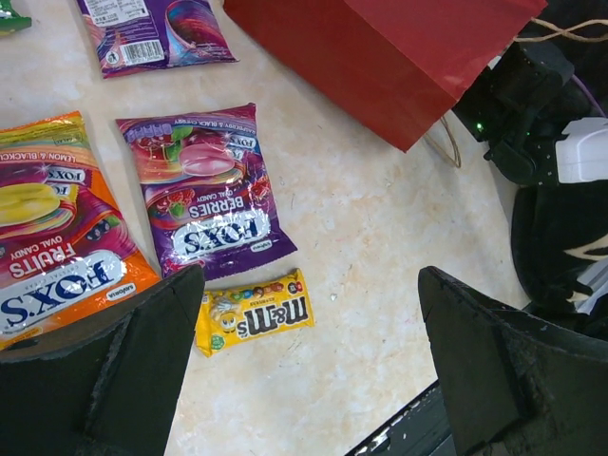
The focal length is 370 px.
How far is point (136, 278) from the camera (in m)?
0.323
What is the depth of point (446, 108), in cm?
31.7
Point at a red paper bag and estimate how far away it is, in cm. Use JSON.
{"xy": [395, 61], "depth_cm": 31.7}
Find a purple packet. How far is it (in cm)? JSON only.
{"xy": [138, 35], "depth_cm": 34.2}
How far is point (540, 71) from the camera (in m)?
0.370
